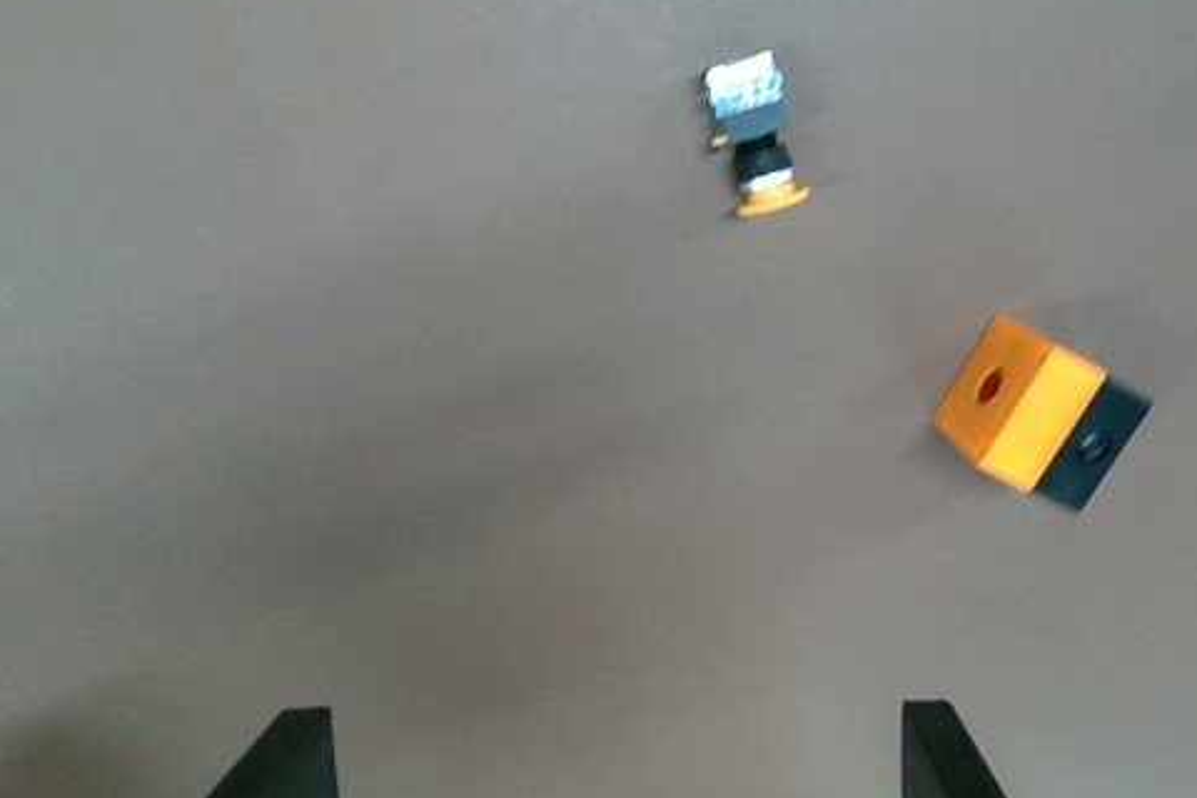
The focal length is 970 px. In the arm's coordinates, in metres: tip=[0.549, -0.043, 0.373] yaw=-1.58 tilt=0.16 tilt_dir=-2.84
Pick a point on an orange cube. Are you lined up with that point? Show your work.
Orange cube: pixel (1026, 407)
Where the gripper would land: (619, 298)
Error right in the picture: about 0.203 m
Error up in the picture: about -0.048 m
Picture right, in the arm's axes = (cos(yaw), sin(yaw)) = (cos(-1.58), sin(-1.58)) = (-0.009, -1.000)
Picture up, in the arm's axes = (-sin(yaw), cos(yaw)) = (1.000, -0.009)
Move = error right * picture right + error up * picture up = 0.203 * (-0.009, -1.000) + (-0.048) * (1.000, -0.009) = (-0.050, -0.203) m
Target = tip + move = (0.549, -0.043) + (-0.050, -0.203) = (0.499, -0.246) m
Length of the move = sqrt((-0.050)^2 + (-0.203)^2) = 0.209 m
Lined up (within 0.02 m)? 0.209 >= 0.02, so no
